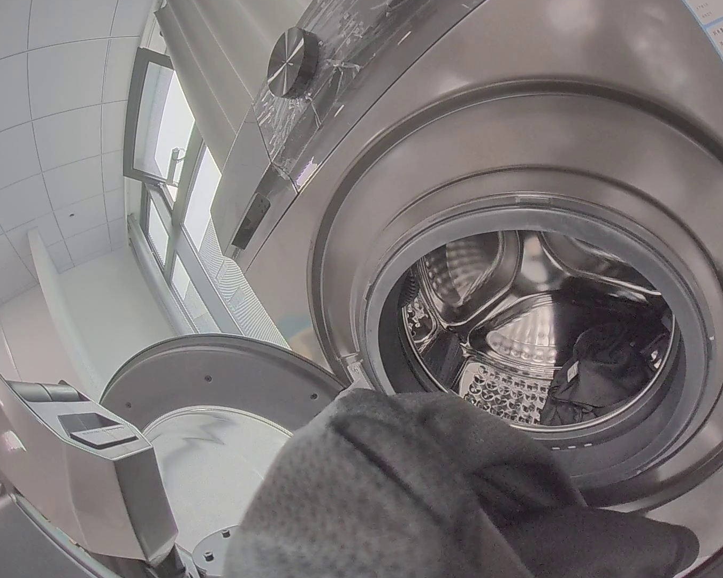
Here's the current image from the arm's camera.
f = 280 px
Q: what is distance between the surface at (135,257) and the surface at (621,218)
Use inches. Just the number.
A: 170.0
Q: Camera-wise, the surface at (135,257) or the surface at (164,358), which is closer?
A: surface at (164,358)
Q: Between the surface at (142,329) and the surface at (621,218), which is nearer the lens?
A: surface at (621,218)
